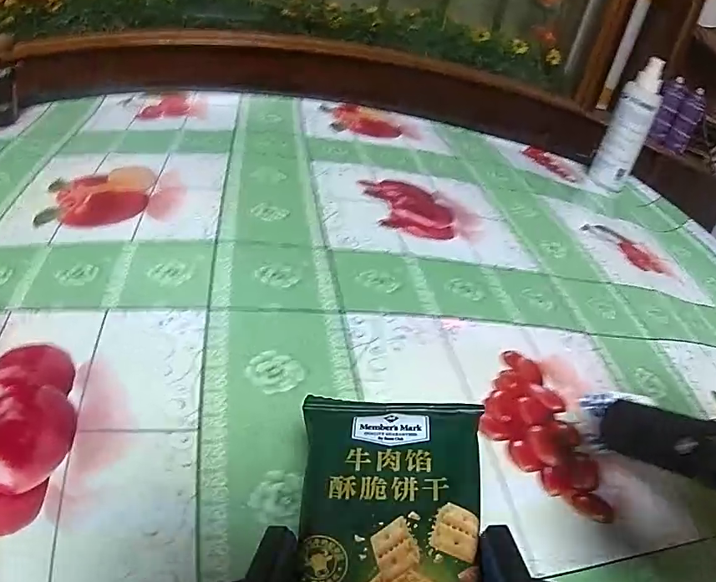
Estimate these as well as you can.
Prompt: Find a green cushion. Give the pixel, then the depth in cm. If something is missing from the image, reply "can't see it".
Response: can't see it

Prompt: Where in the image do you see the green cracker packet, and how far from the camera (in cm)? If something is missing from the image, reply "can't see it".
Response: 392,553, 10.4cm

Prompt: Please determine how far apart the surface at 311,502 and the tablecloth at 267,260 are. Report lengths in cm. If something is missing from the image, reply "can't see it".
Response: About 16.7cm

